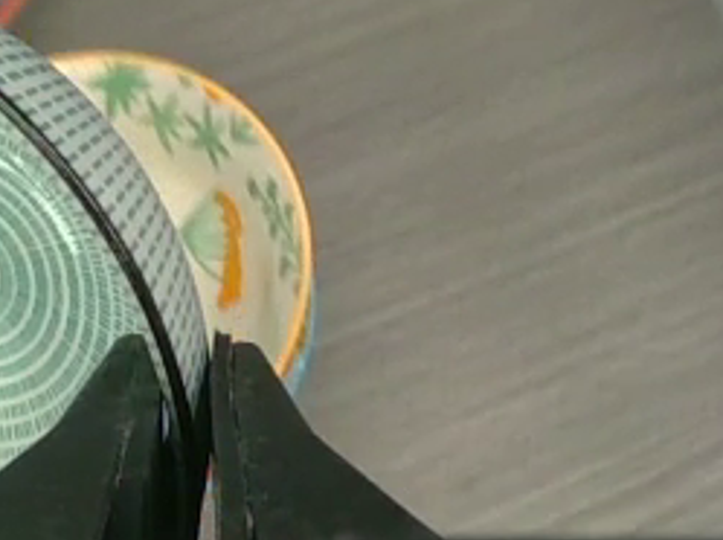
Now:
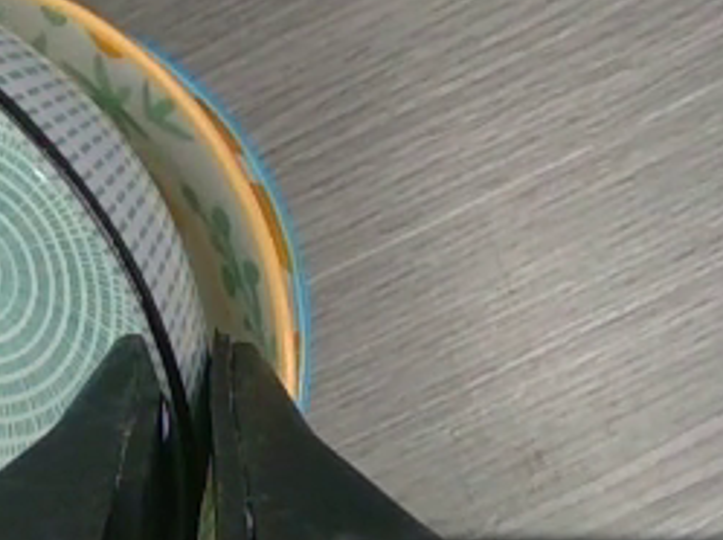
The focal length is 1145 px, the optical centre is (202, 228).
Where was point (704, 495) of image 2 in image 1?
[595, 515]
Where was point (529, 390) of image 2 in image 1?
[465, 431]
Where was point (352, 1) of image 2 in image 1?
[344, 165]
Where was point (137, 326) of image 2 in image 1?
moved
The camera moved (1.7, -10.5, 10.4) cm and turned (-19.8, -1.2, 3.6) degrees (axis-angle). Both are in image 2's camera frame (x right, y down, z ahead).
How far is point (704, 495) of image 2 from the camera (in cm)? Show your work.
Same point in image 1: (595, 515)
Lens distortion: small
With the camera's turn undone = (595, 515) rotated by (19.8, 1.2, -3.6) degrees = (618, 88)
Disparity in y = 88 - 495 = -407 px
Pixels from centre = 88 - 228 = -140 px
Depth = (focal length * move down - pixels from centre * move ahead) / disparity = (1145 * (-10.5) - (-140) * 10.4) / (-407) = (-12022.5 - (-1456)) / (-407) = -10566.5 / (-407) = 26.0 cm
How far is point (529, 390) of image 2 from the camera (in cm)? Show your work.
Same point in image 1: (465, 431)
Lens distortion: small
With the camera's turn undone = (465, 431) rotated by (19.8, 1.2, -3.6) degrees = (491, 14)
Disparity in y = 14 - 390 = -376 px
Pixels from centre = 14 - 228 = -214 px
Depth = (focal length * move down - pixels from centre * move ahead) / disparity = (1145 * (-10.5) - (-214) * 10.4) / (-376) = (-12022.5 - (-2225.6)) / (-376) = -9796.9 / (-376) = 26.1 cm
